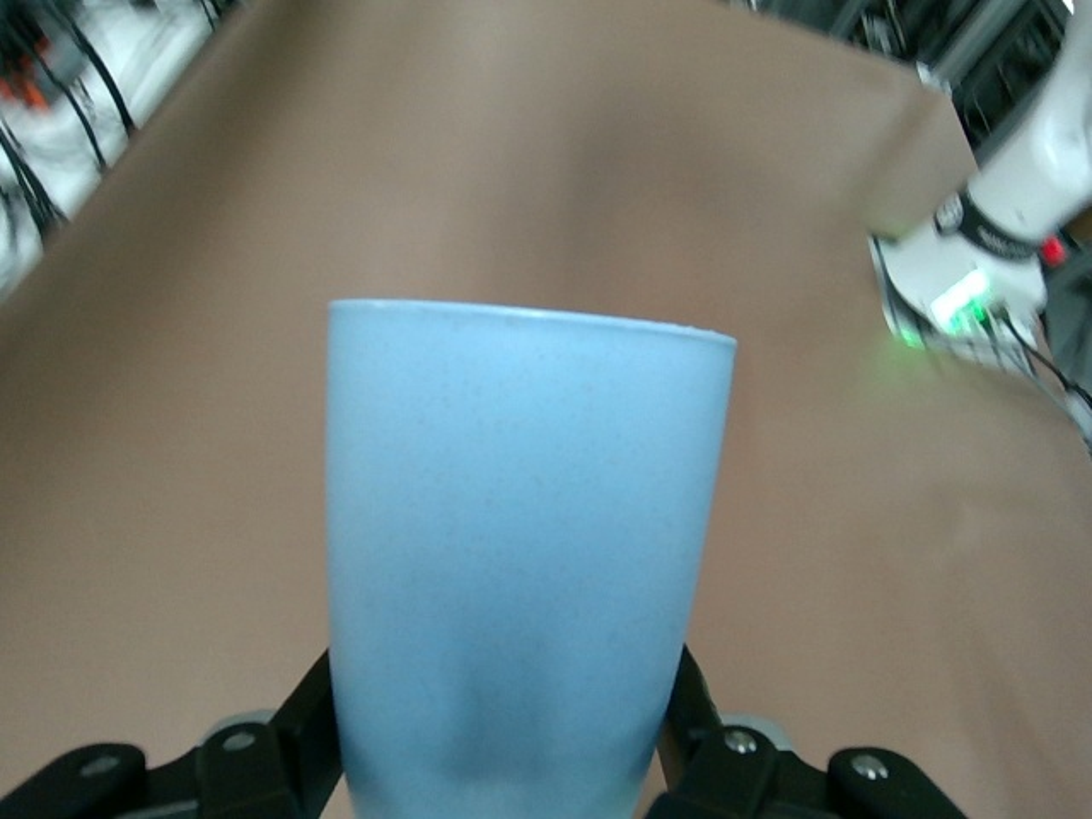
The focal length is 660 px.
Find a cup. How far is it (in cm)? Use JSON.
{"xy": [526, 565], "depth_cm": 9.6}
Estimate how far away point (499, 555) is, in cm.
9.6
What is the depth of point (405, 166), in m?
0.787
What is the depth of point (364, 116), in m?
0.818
